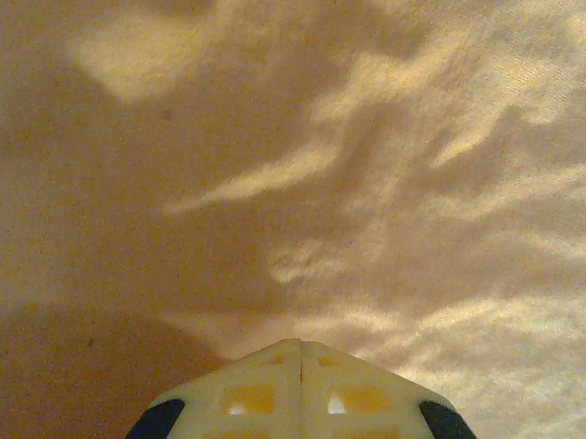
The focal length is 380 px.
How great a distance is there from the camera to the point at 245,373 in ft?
0.240

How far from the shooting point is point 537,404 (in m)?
0.126

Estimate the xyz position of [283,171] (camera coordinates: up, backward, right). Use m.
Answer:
(0.012, -0.097, -0.002)

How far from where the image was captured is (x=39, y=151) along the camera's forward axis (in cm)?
8.9

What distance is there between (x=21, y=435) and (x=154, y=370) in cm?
4.1

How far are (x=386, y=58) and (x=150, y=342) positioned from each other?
0.097 meters

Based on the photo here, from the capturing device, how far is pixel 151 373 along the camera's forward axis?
0.104 m

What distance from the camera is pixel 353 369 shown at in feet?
0.244

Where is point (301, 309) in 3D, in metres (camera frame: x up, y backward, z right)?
(-0.026, -0.106, 0.002)

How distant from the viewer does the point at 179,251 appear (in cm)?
9.7

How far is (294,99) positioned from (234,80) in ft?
0.050

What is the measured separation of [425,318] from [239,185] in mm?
68

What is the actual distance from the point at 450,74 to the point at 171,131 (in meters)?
0.073

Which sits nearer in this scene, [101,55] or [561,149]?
[101,55]

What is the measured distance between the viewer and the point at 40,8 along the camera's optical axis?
3.26 inches

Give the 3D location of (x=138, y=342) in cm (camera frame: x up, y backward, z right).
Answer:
(-3.3, -10.1, -4.2)

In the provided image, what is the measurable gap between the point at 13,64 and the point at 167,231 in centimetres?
5.0

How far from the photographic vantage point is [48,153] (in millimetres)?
89

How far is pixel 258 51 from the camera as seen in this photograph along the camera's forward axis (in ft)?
0.296
